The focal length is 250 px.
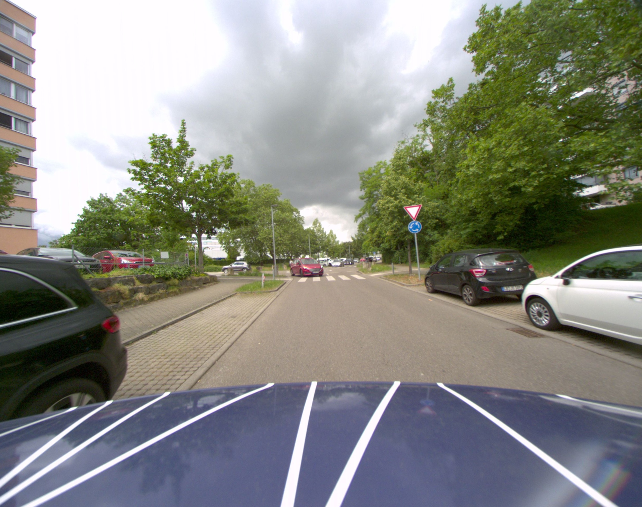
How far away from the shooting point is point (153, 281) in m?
9.78

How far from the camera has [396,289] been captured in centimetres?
1179

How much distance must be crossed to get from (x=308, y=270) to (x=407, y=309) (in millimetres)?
12526

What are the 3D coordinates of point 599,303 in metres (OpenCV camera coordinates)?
(3.90, 0.71, 3.54)

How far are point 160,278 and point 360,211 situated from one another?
3582cm

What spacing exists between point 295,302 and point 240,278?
11222 mm

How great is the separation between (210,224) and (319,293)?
355 inches

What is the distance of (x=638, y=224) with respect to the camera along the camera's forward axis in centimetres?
1376

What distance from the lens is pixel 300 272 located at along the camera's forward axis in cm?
2042

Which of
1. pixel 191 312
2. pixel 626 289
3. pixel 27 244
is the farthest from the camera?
pixel 27 244

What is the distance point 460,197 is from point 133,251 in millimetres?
51845

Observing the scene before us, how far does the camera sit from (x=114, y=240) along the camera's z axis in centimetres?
4635

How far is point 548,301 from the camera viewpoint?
14.2ft

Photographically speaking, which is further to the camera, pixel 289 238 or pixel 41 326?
pixel 289 238

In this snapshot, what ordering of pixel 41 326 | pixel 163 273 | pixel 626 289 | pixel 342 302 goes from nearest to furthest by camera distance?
pixel 41 326, pixel 626 289, pixel 342 302, pixel 163 273

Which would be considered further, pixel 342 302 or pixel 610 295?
pixel 342 302

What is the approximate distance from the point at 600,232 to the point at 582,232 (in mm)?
1513

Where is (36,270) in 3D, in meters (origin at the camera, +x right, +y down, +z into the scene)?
(-8.90, 0.54, 7.40)

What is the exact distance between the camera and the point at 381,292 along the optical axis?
1114 centimetres

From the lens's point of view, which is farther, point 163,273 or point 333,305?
point 163,273

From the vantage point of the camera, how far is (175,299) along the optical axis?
10518mm

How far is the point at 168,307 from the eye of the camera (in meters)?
8.58

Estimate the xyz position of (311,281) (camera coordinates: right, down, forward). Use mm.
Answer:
(-662, 1937, 16784)
